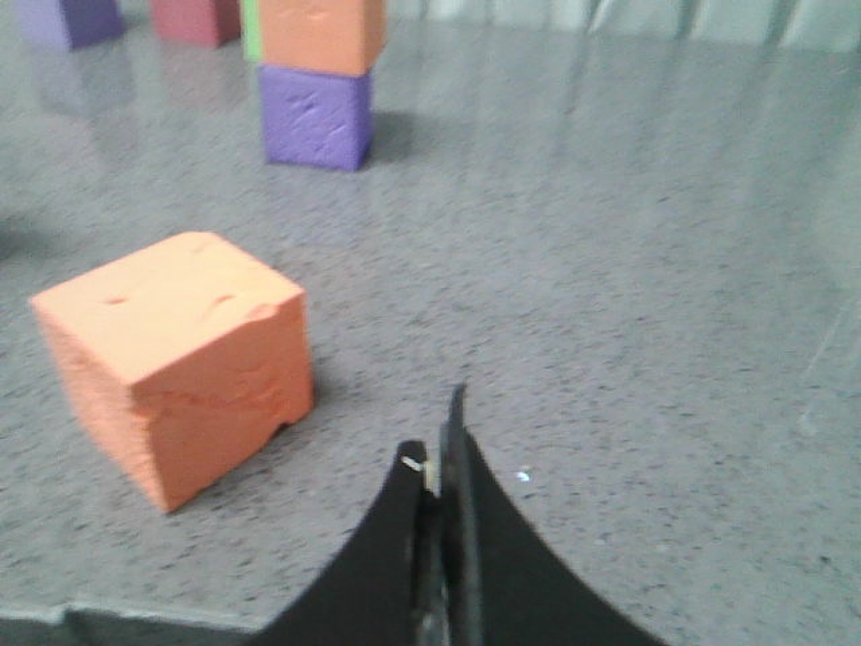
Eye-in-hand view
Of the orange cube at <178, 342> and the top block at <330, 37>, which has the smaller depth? The orange cube.
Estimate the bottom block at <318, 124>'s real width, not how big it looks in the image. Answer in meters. 0.068 m.
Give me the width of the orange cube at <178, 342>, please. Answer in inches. 3.6 in.
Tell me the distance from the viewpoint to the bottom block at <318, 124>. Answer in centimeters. 40.2 cm.
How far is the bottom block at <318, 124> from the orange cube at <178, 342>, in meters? 0.238 m.
